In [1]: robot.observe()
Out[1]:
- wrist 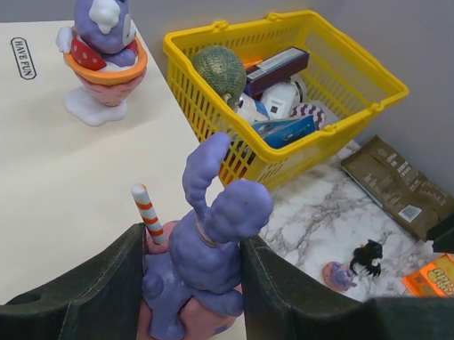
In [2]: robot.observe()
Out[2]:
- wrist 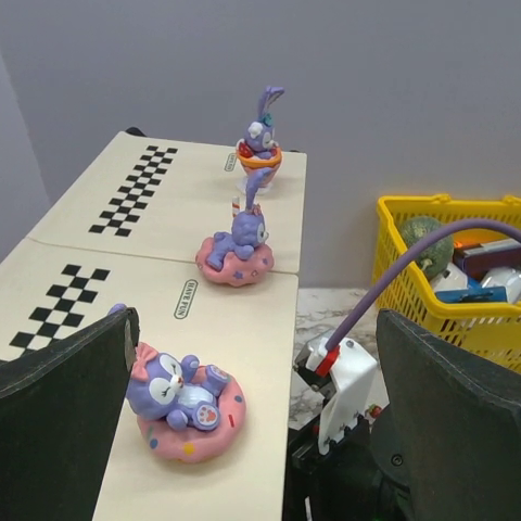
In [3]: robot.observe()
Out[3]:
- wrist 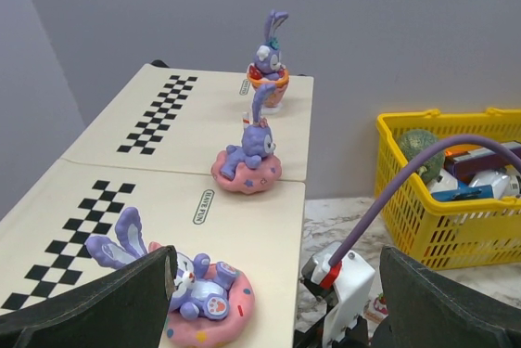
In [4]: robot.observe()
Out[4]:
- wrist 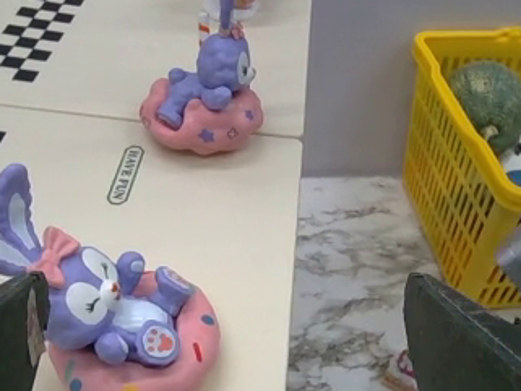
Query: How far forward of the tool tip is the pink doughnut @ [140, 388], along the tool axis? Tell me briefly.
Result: Around 12 millimetres forward.
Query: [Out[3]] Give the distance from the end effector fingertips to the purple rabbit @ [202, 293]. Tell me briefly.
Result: Approximately 99 millimetres.
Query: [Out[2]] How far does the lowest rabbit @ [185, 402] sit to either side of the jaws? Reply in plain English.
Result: 44 millimetres to the left to line up with the lowest rabbit @ [185, 402].
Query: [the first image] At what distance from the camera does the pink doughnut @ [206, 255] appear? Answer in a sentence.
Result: Its depth is about 121 millimetres.
